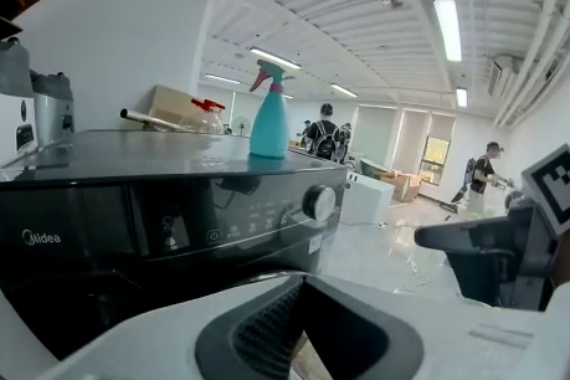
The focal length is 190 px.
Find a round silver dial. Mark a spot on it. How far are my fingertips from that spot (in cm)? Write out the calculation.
Where the fingertips would meet: pixel (315, 270), depth ~ 11.0 cm
Round silver dial: pixel (319, 201), depth ~ 32.3 cm
Ahead = object depth - fingertip depth = 32.3 - 11.0 = 21.3 cm
Right of the fingertips ~ 2.2 cm
Down from the fingertips ~ -2.3 cm
Straight-line distance = sqrt(ahead**2 + right**2 + down**2) = sqrt(21.3**2 + 2.2**2 + (-2.3)**2) = 21.5 cm
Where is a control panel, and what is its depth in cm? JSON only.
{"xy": [171, 225], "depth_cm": 17.5}
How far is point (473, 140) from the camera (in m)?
3.843
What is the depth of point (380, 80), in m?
4.109
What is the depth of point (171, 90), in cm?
115.5
